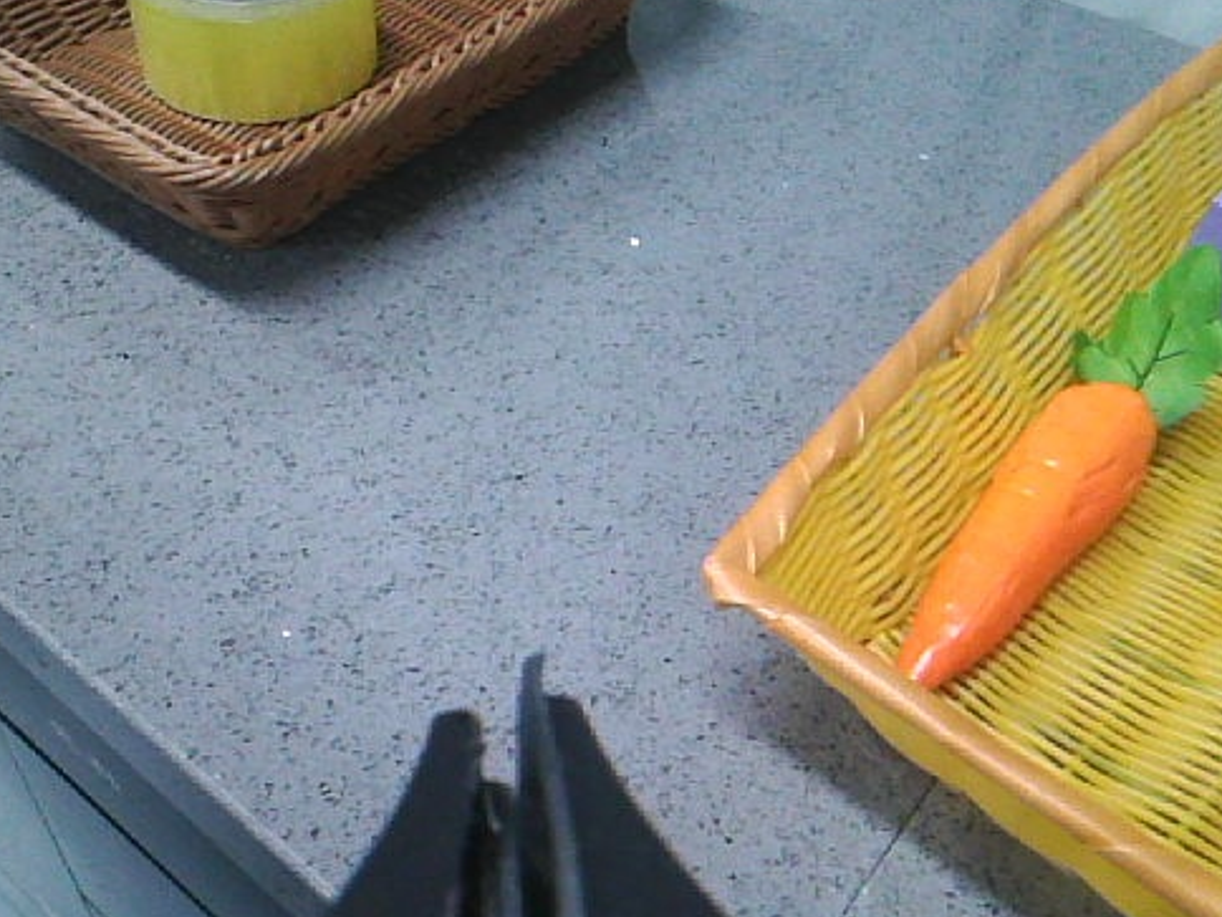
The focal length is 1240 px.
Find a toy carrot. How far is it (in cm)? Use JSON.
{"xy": [1064, 481], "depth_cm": 38.4}
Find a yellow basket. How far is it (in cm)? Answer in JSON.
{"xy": [1127, 733], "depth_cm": 36.3}
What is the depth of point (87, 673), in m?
0.376
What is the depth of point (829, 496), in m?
0.355
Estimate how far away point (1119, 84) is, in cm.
62.8
